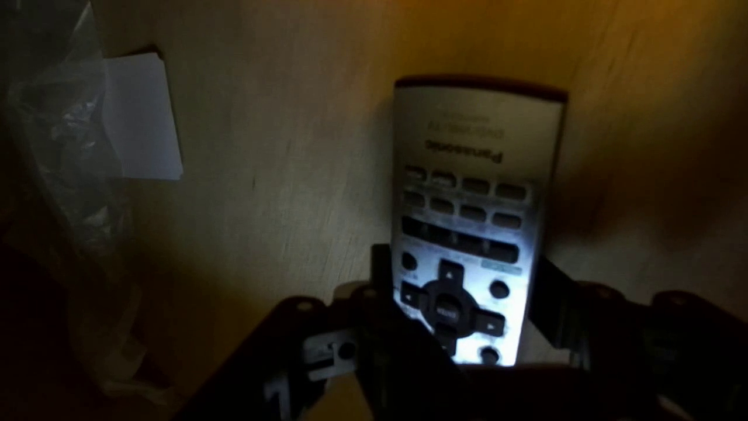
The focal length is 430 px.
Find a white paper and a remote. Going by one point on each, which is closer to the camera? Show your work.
White paper: at (142, 117), depth ≈ 21.0 cm
Remote: at (467, 164), depth ≈ 12.3 cm
Depths: 12.3 < 21.0
Closer: remote
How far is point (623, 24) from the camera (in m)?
0.127
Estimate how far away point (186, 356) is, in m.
0.255
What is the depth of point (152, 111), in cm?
20.6
